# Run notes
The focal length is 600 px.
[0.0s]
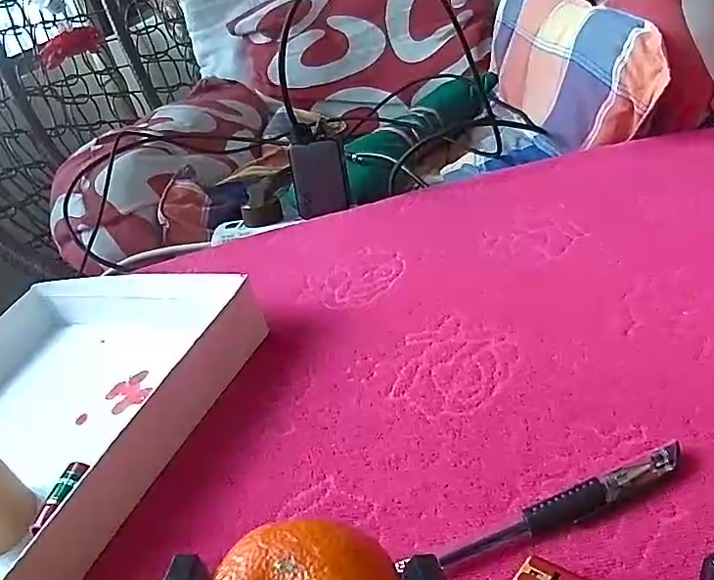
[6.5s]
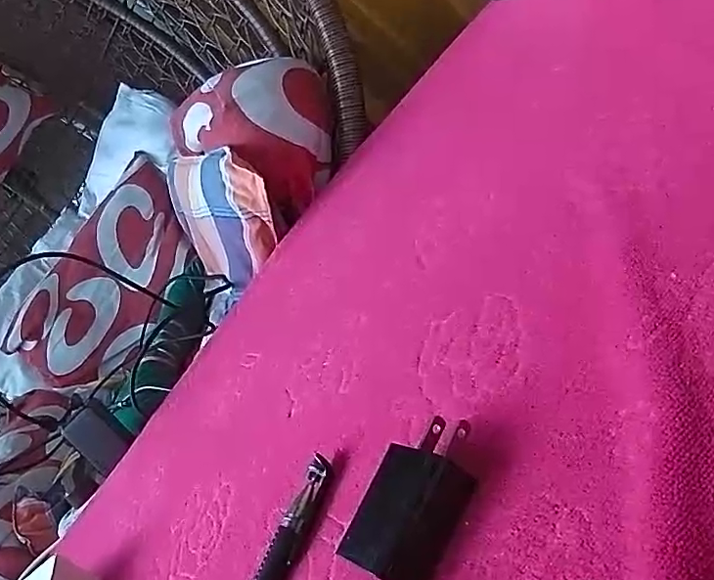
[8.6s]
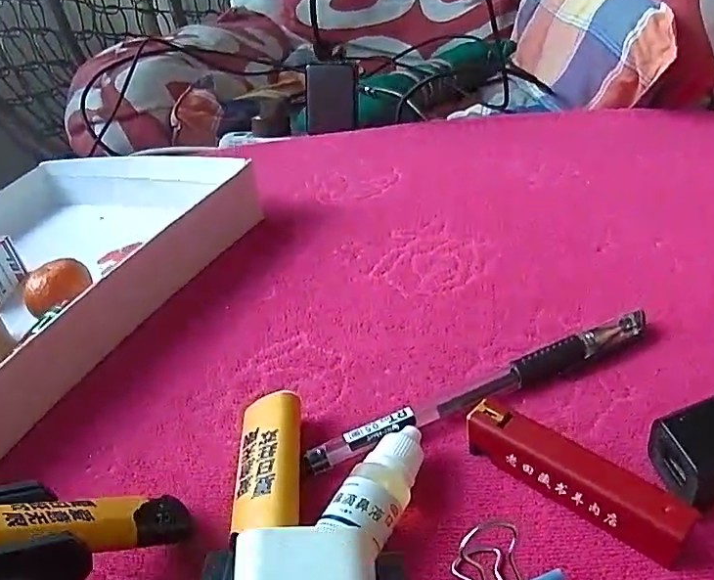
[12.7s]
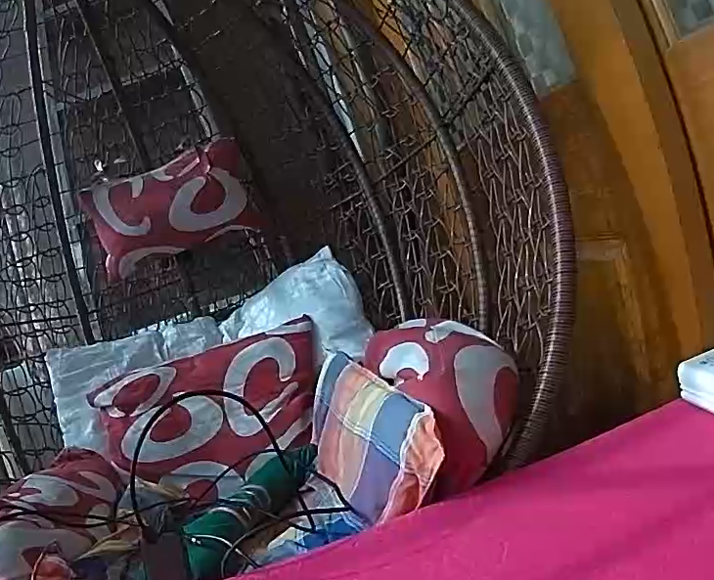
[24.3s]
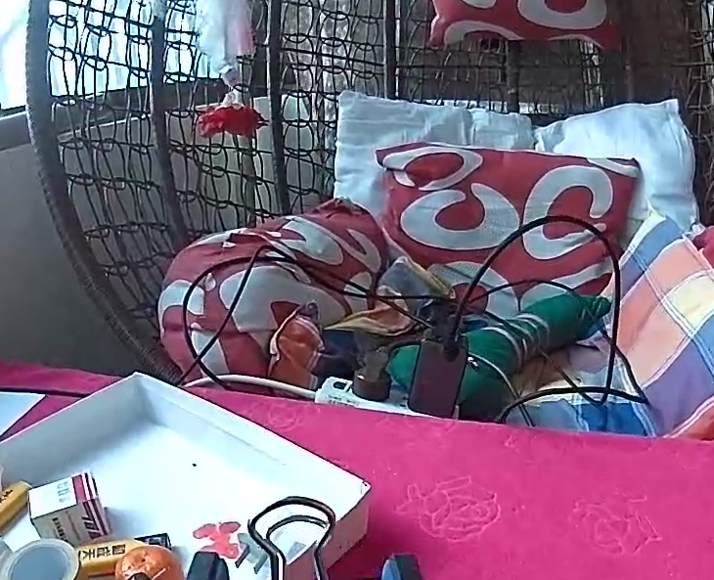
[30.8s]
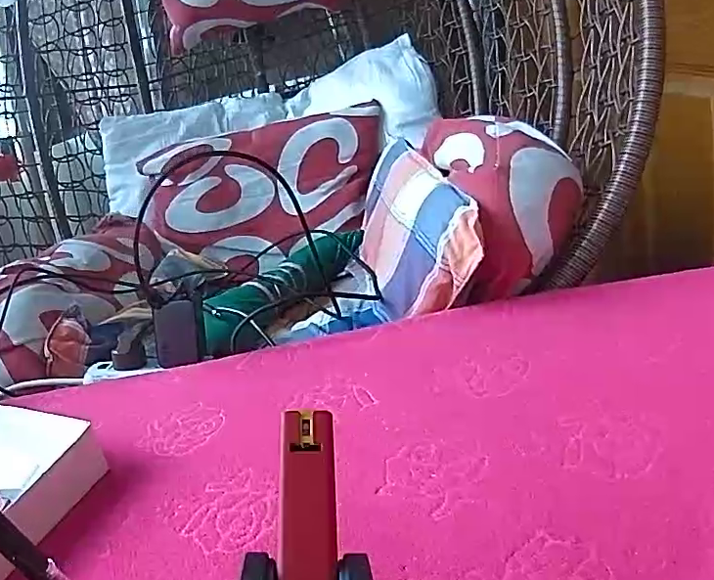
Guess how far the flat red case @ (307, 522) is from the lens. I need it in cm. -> It's about 11.1 cm away.
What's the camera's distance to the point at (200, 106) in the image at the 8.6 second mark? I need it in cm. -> Estimated at 55.6 cm.
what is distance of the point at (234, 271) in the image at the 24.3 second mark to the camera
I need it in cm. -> Approximately 58.5 cm.
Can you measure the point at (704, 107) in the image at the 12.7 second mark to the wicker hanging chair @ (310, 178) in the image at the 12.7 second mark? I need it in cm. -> Roughly 70.5 cm.
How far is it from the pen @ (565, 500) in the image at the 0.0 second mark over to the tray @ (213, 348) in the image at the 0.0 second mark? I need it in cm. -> That's roughly 19.5 cm.
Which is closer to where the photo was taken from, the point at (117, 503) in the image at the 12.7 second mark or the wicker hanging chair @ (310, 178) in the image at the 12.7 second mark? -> The point at (117, 503) in the image at the 12.7 second mark is closer.
